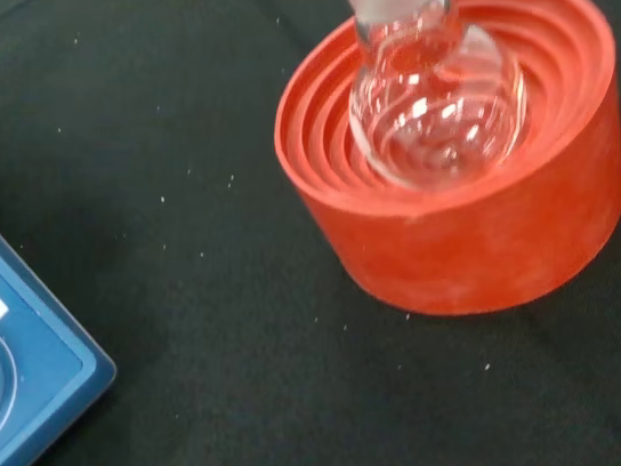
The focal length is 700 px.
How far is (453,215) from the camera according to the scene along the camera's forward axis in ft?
0.543

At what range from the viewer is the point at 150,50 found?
1.161 ft

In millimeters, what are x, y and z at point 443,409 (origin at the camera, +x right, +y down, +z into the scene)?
(36, 48, 189)

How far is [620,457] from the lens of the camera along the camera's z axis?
166 millimetres

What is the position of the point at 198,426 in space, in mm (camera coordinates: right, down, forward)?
(-34, 59, 214)

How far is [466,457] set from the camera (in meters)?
0.179

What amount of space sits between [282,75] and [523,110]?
13.7 cm

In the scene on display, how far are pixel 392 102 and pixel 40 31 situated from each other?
0.296 metres

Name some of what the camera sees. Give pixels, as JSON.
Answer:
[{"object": "red ribbed ring stand", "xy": [484, 236]}, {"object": "small clear round-bottom flask", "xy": [433, 91]}]

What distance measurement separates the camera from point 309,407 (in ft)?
0.668

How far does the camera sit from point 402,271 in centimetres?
19.0

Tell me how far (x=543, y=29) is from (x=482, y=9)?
22 mm

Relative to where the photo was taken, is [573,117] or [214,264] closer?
[573,117]

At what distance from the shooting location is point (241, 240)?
0.254 metres

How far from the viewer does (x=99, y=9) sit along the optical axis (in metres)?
0.399

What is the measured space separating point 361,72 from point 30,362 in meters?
0.129

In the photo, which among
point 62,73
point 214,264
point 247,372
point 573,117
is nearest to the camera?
point 573,117

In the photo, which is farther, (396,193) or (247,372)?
(247,372)
